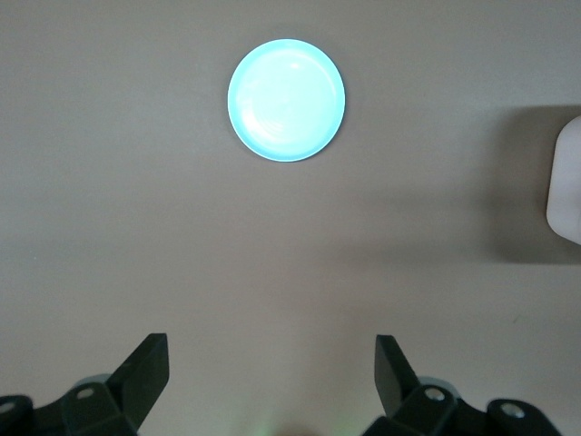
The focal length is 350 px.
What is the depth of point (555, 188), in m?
0.546
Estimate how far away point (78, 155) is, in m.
0.607
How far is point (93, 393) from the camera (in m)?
0.104
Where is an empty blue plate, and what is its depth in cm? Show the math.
Position in the image: (287, 101)
Endpoints: (286, 39), (286, 162)
Span in pixels = 162 − 39 = 123 px
Actual span ≈ 18.7 cm
Distance = focal length × actual span ÷ span in pixels = 350 × 18.7 ÷ 123 = 53.2 cm
